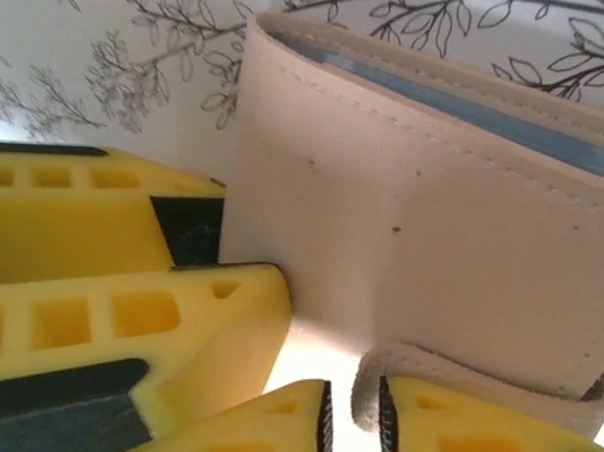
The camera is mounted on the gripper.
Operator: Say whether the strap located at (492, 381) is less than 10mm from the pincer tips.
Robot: no
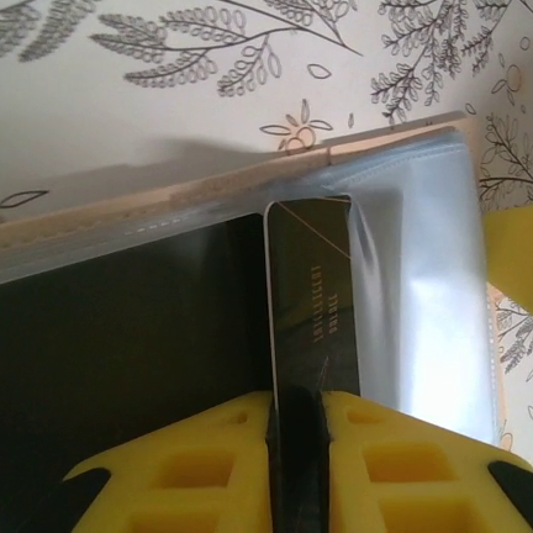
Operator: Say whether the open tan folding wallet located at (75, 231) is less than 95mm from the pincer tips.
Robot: yes
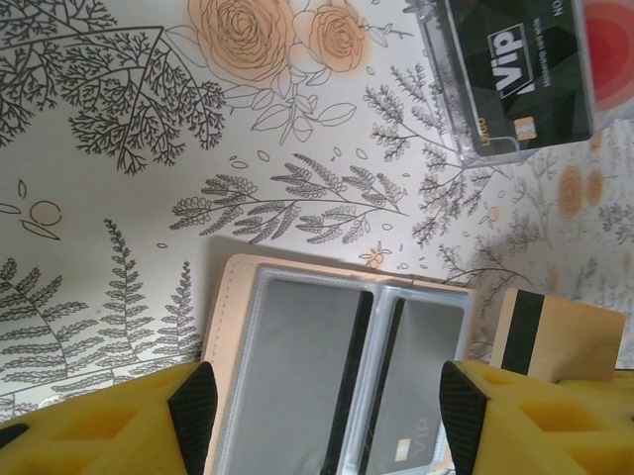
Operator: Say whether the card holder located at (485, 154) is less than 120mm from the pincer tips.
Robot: no
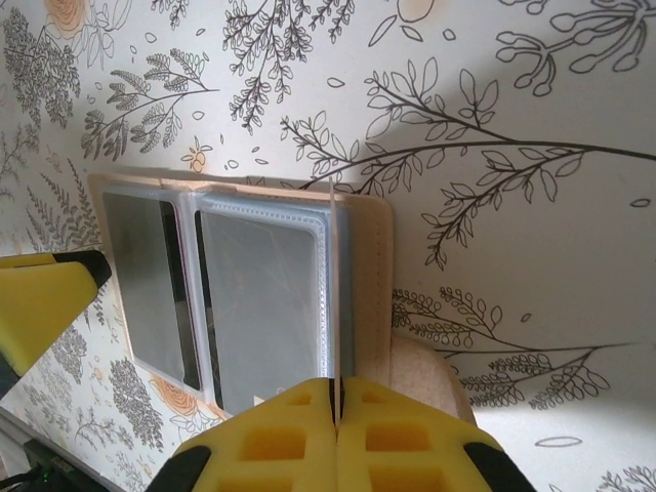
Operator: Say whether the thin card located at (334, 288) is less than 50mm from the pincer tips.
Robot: yes
